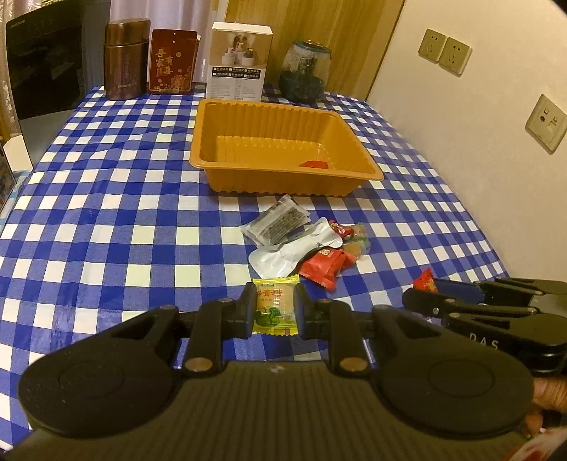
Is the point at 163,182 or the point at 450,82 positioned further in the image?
the point at 450,82

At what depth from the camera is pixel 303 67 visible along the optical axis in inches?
22.48

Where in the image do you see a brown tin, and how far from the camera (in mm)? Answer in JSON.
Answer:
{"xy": [126, 59], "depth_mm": 433}

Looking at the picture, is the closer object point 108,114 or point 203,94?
point 108,114

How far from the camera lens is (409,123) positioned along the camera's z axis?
2.132 feet

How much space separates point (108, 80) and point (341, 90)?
0.684m

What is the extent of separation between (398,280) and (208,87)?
0.551 metres

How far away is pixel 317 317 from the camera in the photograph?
9.6 centimetres

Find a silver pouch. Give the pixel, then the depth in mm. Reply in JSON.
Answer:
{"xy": [294, 252], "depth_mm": 297}

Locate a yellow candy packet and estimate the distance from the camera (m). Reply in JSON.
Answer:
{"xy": [275, 309], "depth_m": 0.139}

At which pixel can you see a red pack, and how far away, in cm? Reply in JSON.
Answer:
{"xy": [328, 266], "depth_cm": 28.7}

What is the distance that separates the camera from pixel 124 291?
0.235 metres

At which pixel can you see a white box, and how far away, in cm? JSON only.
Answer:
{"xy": [239, 60], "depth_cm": 50.1}

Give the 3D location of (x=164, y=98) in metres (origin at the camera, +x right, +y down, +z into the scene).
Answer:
(-0.266, -0.298, 0.534)

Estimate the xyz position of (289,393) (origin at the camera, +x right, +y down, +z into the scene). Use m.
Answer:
(0.003, 0.038, 0.051)

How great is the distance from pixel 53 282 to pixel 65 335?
6.7 cm

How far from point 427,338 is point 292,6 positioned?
0.763m

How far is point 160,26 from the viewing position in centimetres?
103.4

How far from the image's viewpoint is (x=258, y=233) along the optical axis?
0.312m

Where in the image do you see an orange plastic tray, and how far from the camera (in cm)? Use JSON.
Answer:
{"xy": [284, 179], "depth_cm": 35.5}

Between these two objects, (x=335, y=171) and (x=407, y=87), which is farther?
(x=407, y=87)

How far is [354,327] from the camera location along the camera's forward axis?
78 millimetres

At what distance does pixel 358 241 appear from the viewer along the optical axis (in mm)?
338
